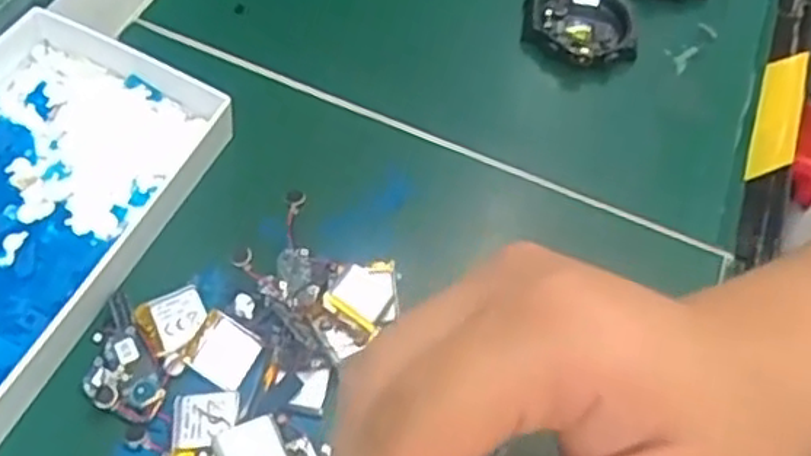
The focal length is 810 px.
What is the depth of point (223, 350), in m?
0.281
